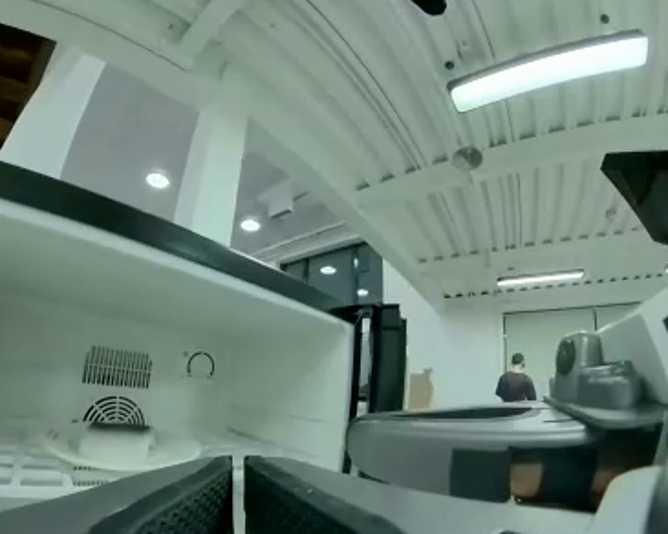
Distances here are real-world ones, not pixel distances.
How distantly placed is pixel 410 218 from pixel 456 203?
24.74 inches

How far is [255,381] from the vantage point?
1.263ft

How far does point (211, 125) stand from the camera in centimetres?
164.4

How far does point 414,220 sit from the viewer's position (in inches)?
160.00

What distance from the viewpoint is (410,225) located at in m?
4.198

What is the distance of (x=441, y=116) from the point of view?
2.420 metres

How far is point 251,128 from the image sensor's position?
2103 mm

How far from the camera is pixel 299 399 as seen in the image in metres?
0.317

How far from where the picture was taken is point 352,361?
329mm

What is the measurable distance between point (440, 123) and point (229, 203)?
2032 millimetres

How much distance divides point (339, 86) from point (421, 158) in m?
1.148

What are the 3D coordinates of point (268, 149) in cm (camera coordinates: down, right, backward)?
(-103.0, -51.3, -232.2)

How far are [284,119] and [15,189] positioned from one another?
2.521 m

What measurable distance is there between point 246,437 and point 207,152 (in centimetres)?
164.6

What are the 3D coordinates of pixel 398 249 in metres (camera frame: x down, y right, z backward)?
(-0.263, 0.949, -4.338)

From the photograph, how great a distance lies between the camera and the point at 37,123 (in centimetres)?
89.3

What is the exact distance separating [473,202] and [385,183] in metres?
1.222

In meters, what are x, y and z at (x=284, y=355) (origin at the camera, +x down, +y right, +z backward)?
(0.120, -0.063, -0.359)
